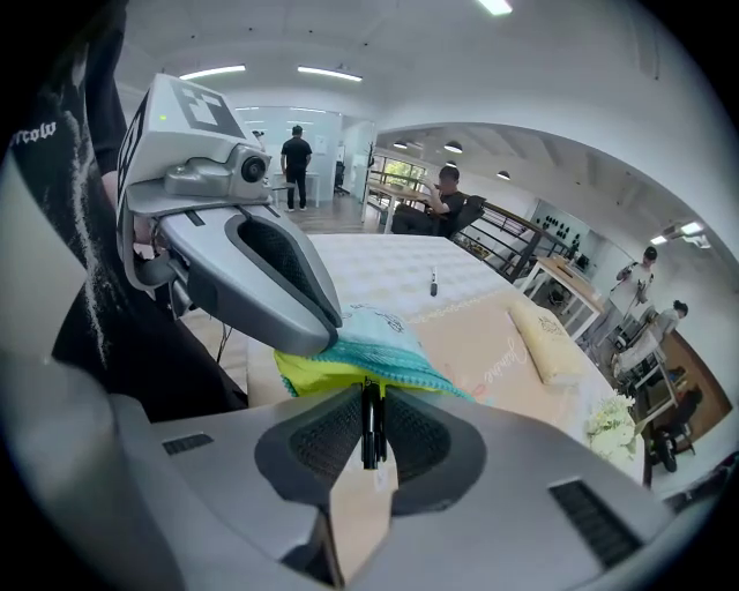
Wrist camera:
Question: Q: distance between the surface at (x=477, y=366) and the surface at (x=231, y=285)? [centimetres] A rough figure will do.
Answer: 34 centimeters

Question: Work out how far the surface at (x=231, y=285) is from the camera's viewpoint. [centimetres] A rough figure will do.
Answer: 6 centimeters

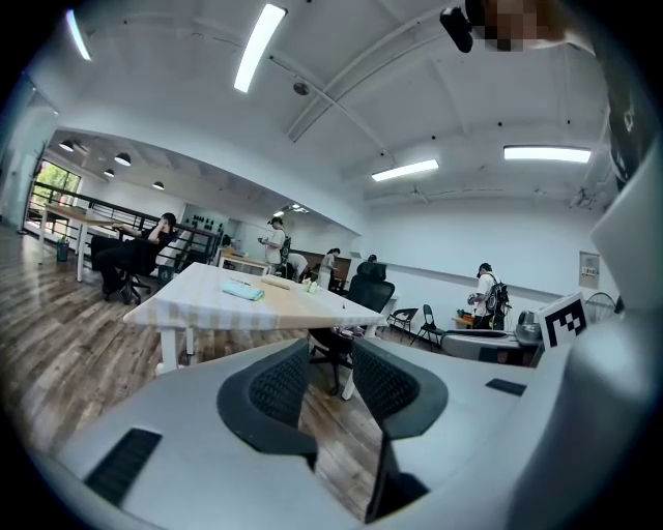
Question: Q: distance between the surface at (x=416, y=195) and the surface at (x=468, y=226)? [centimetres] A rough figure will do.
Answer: 133 centimeters

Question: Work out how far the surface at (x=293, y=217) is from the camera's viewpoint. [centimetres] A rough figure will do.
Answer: 640 centimeters

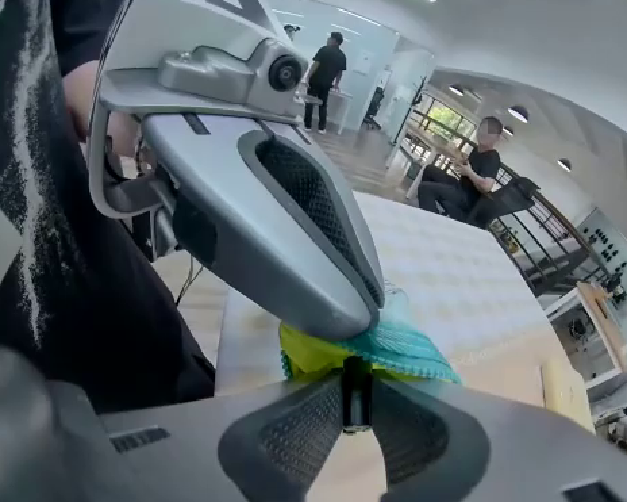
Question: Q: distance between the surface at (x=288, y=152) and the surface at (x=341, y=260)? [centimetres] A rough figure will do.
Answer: 8 centimeters

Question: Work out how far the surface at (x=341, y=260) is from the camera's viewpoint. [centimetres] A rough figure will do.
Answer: 9 centimeters

